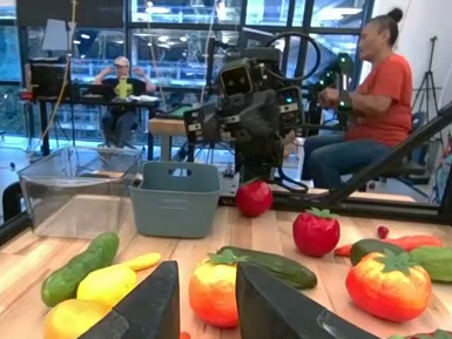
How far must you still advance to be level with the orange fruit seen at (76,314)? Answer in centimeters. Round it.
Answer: Approx. 17 centimeters.
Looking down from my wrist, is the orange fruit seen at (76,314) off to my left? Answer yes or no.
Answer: Yes.
